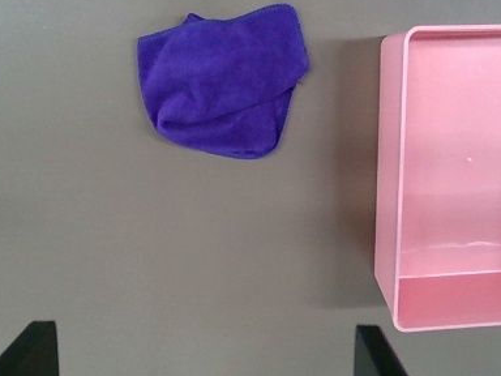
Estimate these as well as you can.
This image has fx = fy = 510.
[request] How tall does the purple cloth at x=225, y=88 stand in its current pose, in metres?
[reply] 0.026 meters
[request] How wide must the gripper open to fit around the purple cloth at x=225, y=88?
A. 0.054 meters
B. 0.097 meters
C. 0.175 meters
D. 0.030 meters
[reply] C.
